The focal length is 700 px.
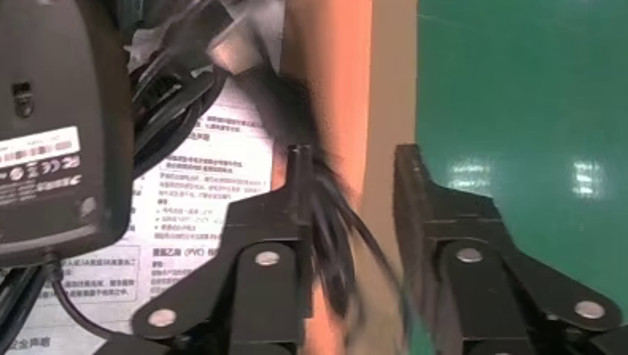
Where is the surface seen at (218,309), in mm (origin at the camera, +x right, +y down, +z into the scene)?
(-14, 20, 103)

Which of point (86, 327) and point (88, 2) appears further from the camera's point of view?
point (86, 327)

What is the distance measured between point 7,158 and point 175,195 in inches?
4.22

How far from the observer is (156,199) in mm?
327

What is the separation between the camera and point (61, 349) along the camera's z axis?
29.7cm

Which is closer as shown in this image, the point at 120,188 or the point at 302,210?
the point at 302,210

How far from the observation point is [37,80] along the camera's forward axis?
0.772 feet

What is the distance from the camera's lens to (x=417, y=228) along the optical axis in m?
0.124

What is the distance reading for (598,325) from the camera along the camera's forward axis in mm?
96

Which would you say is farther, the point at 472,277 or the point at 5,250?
the point at 5,250

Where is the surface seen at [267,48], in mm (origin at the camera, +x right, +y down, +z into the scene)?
(-24, -68, 364)

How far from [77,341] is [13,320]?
1.64 inches

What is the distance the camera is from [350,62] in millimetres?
339

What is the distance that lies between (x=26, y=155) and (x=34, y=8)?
5.0 centimetres

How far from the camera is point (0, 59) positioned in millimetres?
236

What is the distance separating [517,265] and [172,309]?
5.4 centimetres

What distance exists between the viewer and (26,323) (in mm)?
288
